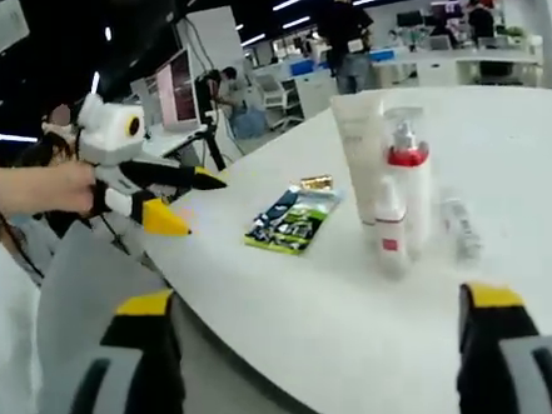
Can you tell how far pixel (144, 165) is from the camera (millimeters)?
291 millimeters

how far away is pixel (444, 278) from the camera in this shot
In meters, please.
0.229 meters

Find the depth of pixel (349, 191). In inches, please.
17.2 inches

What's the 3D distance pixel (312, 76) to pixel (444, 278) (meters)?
3.020 meters

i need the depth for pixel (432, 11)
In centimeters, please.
303.8 centimeters

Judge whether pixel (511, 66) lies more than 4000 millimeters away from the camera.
Nope

